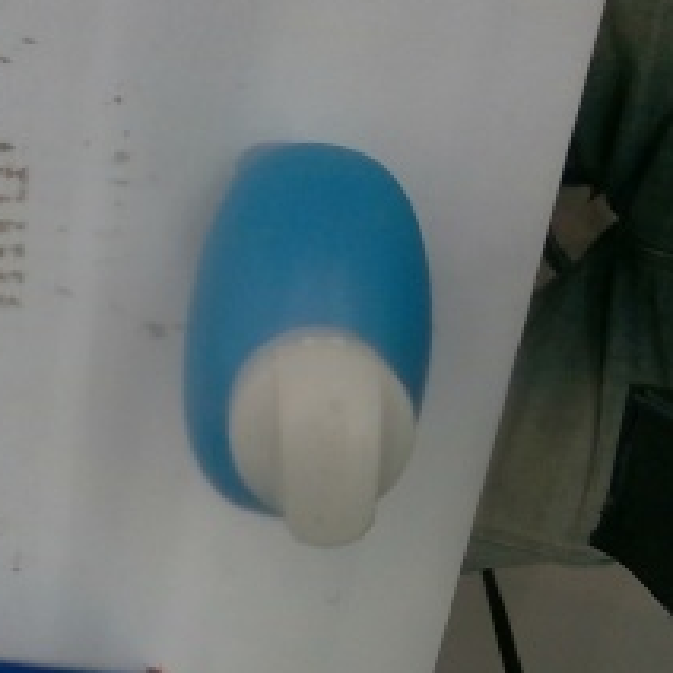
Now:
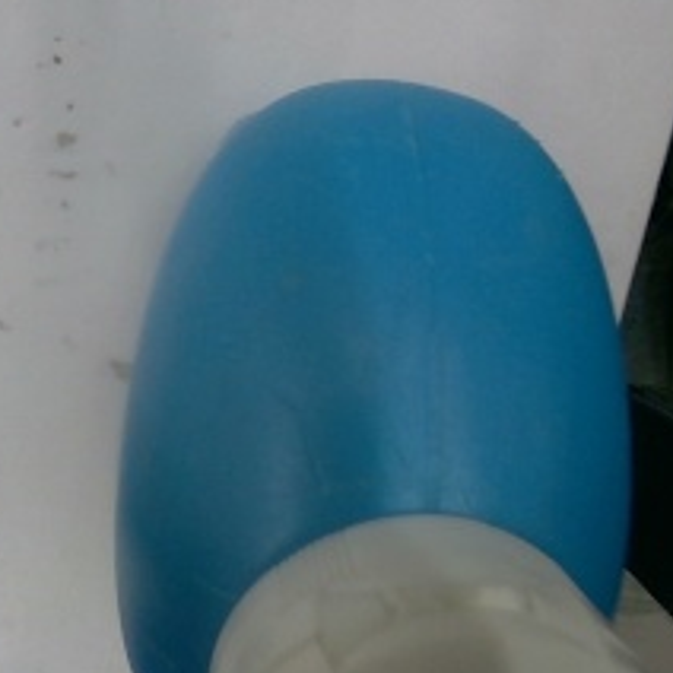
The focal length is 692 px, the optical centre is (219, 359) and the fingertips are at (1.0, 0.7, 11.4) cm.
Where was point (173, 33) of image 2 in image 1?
[204, 82]
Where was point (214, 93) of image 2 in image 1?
[233, 126]
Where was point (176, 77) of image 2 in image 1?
[204, 114]
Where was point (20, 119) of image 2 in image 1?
[89, 141]
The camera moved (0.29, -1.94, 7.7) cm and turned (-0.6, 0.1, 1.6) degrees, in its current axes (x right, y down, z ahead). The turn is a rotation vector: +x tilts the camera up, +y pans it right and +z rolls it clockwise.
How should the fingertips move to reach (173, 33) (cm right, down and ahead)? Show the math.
Match in image 1: (204, 82)
Lens distortion: small
Corrected for the turn = (204, 82) rotated by (0.6, -0.1, -1.6) degrees = (195, 74)
Parallax in y = 74 - 33 = 41 px
Pixels from centre = 74 - 359 = -285 px
Depth = (focal length * move down - pixels from centre * move ahead) / parallax = (692 * (-1.94) - (-285) * 7.7) / 41 = (-1342.48 - (-2194.5)) / 41 = 852.02 / 41 = 20.8 cm
Right of the camera = (x - centre x) * depth / focal length = (173 - 219) * 20.8 / 692 = -1.4 cm
Down from the camera = (y - centre y) * depth / focal length = (33 - 359) * 20.8 / 692 = -9.8 cm
Offset = (right, down, depth) - fingertips = (-1.4, -9.8, 20.8) - (1.0, 0.7, 11.4) = (-2.4, -10.5, 9.4) cm
Would closing now pinch that exact spot? no
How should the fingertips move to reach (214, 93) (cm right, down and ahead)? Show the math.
Match in image 1: (233, 126)
Lens distortion: small
Corrected for the turn = (233, 126) rotated by (0.6, -0.1, -1.6) degrees = (225, 118)
Parallax in y = 118 - 93 = 25 px
Pixels from centre = 118 - 359 = -241 px
Depth = (focal length * move down - pixels from centre * move ahead) / parallax = (692 * (-1.94) - (-241) * 7.7) / 25 = (-1342.48 - (-1855.7)) / 25 = 513.22 / 25 = 20.5 cm
Right of the camera = (x - centre x) * depth / focal length = (214 - 219) * 20.5 / 692 = -0.1 cm
Down from the camera = (y - centre y) * depth / focal length = (93 - 359) * 20.5 / 692 = -7.9 cm
Offset = (right, down, depth) - fingertips = (-0.1, -7.9, 20.5) - (1.0, 0.7, 11.4) = (-1.1, -8.6, 9.1) cm
Would closing now pinch that exact spot? no
